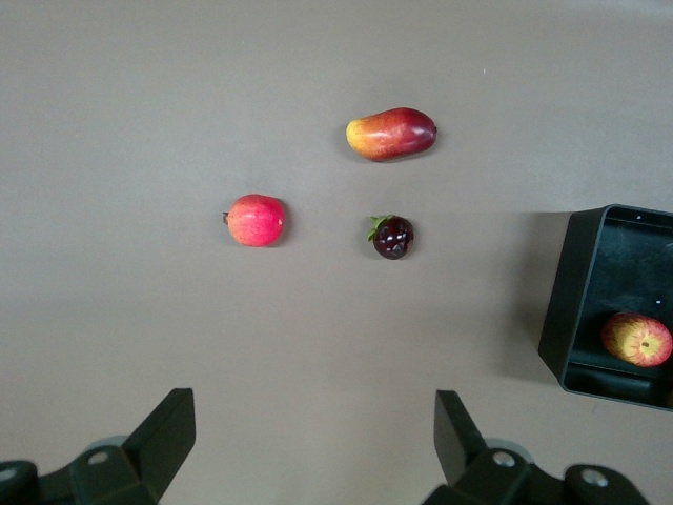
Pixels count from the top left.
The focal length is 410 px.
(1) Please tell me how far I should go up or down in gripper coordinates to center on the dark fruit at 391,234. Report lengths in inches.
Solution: up: 2.3 inches
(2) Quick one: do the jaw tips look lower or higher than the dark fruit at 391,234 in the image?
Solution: lower
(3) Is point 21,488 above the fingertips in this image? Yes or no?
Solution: no
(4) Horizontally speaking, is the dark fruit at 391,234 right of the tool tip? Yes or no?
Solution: yes
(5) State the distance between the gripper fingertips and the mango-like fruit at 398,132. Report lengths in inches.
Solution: 17.7 inches
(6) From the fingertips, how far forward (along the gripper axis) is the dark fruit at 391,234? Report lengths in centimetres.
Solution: 40.5 centimetres
